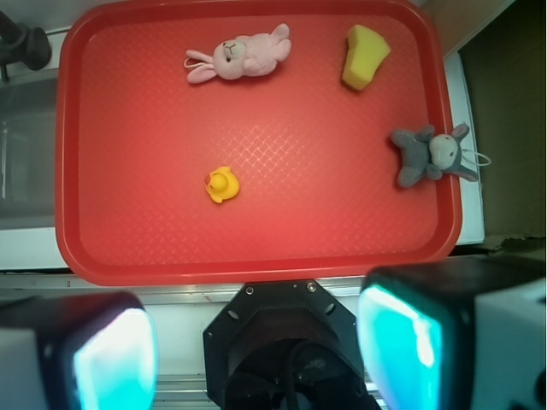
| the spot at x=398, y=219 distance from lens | 28.8 cm. |
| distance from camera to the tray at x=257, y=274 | 26.8 cm. |
